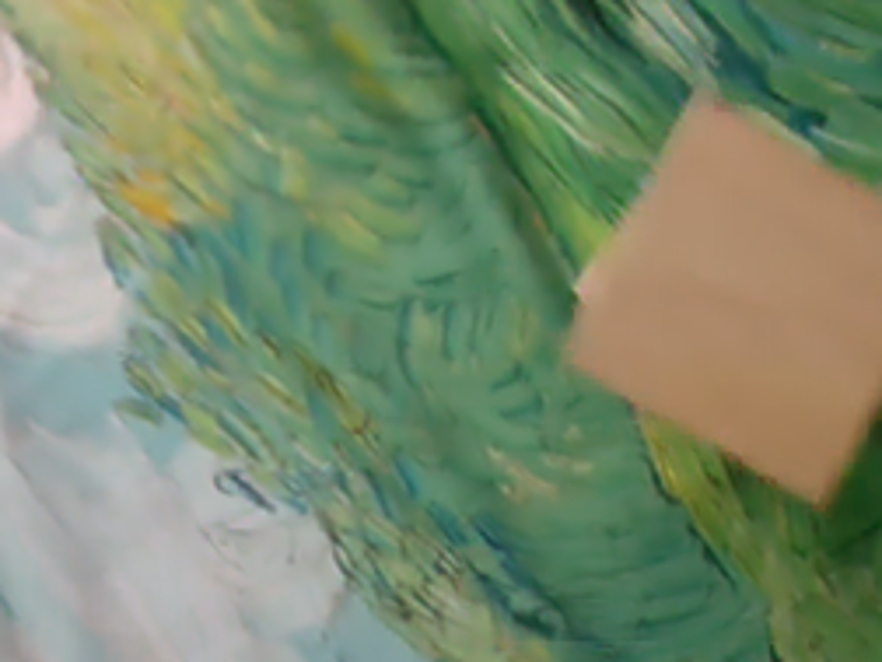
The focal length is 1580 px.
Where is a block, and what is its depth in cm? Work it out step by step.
Location: (764, 288)
Edges: (687, 426), (828, 168)
Span in pixels = √((828 - 687)² + (426 - 168)²) = 294 px
True span ≈ 5.8 cm
Depth = focal length × true span / span in pixels = 1580 × 5.8 / 294 = 31.2 cm
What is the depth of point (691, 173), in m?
0.308
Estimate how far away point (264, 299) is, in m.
0.537
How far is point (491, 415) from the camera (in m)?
0.545
